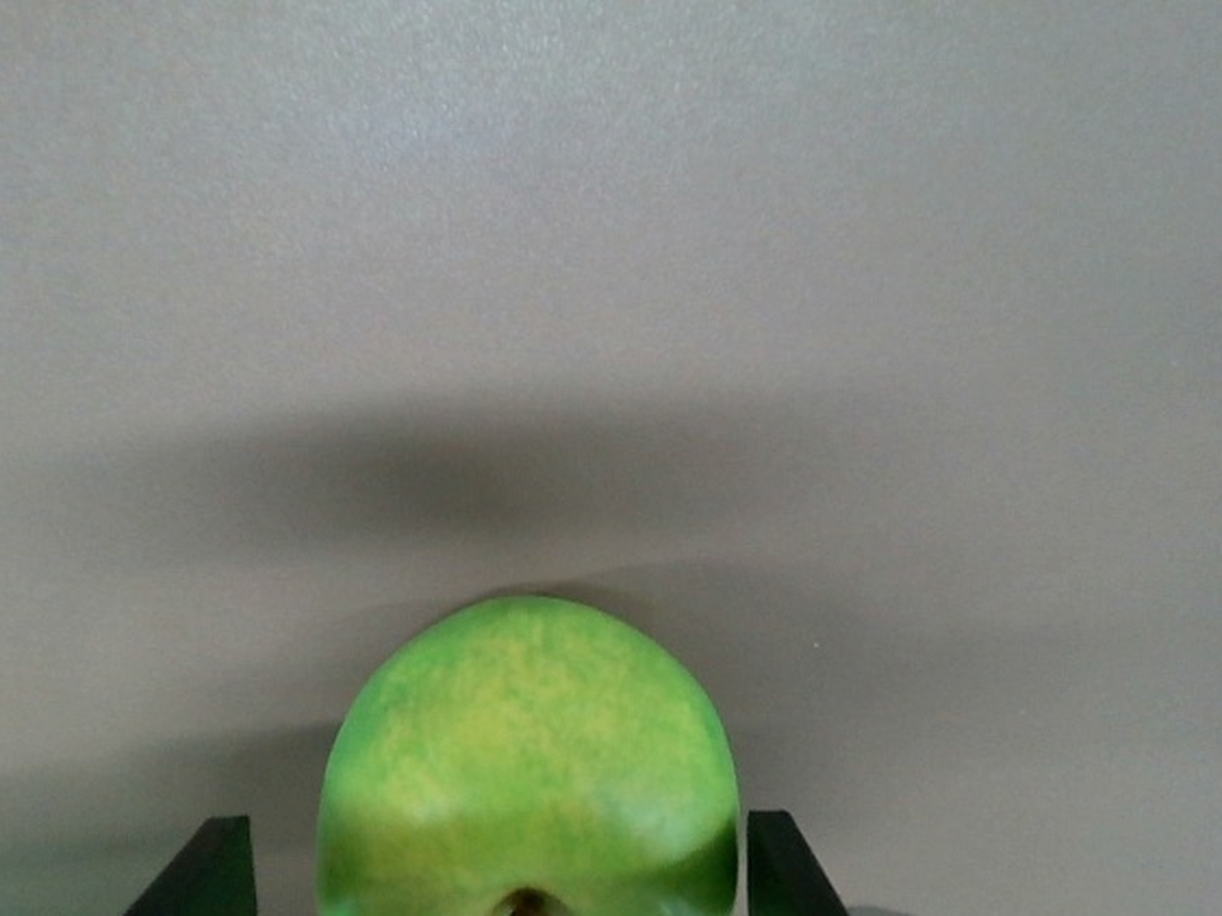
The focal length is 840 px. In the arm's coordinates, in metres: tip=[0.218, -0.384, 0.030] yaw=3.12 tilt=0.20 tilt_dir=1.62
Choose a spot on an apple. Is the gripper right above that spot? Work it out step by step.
Apple: pixel (532, 836)
Where the gripper would land: (501, 830)
Gap right in the image ≈ 0.007 m
Gap up in the image ≈ 0.021 m
Image right, in the arm's axes = (cos(yaw), sin(yaw)) = (cos(3.12), sin(3.12)) = (-1.000, 0.022)
Image up, in the arm's axes = (-sin(yaw), cos(yaw)) = (-0.022, -1.000)
Move = gap right × image right + gap up × image up = 0.007 × (-1.000, 0.022) + 0.021 × (-0.022, -1.000) = (-0.007, -0.021) m
New position = tip + move = (0.218, -0.384) + (-0.007, -0.021) = (0.211, -0.405) m
Length of the move = √((-0.007)² + (-0.021)²) = 0.022 m
Lined up (within 0.02 m)? 0.022 ≥ 0.02, so no
